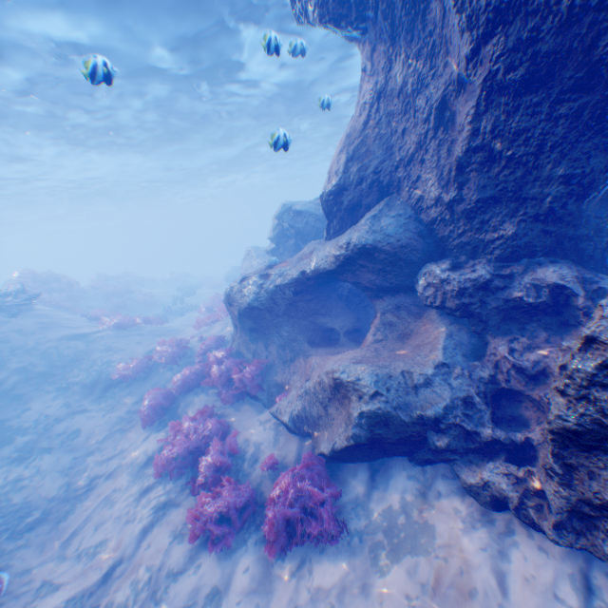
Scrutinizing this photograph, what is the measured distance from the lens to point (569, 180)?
14.5 feet

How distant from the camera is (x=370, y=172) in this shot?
739 cm

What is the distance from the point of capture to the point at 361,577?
14.9ft

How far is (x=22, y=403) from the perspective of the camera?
10.7m

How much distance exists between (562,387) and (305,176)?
52.4 meters

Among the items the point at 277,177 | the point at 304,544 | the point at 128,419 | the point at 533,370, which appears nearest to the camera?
the point at 533,370

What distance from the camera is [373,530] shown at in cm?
512

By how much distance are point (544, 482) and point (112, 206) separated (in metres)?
57.6

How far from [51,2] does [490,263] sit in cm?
1591

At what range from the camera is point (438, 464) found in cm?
553

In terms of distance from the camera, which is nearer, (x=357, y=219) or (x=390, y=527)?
(x=390, y=527)

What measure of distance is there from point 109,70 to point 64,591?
952cm

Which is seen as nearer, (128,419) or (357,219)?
(357,219)

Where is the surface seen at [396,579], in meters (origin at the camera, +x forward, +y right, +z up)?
(4.29, 1.31, -3.89)

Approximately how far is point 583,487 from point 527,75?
16.2 ft

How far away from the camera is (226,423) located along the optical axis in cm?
848

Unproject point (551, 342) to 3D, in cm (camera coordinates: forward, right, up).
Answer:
(507, 412, -64)

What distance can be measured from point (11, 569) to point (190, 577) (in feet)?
12.6

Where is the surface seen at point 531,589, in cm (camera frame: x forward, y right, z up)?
(355, 266, -333)

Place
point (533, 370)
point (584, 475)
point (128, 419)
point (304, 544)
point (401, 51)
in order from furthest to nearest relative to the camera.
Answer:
point (128, 419)
point (401, 51)
point (304, 544)
point (533, 370)
point (584, 475)

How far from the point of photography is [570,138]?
4098 mm

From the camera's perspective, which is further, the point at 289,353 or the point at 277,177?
the point at 277,177

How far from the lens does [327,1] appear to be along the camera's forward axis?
233 inches
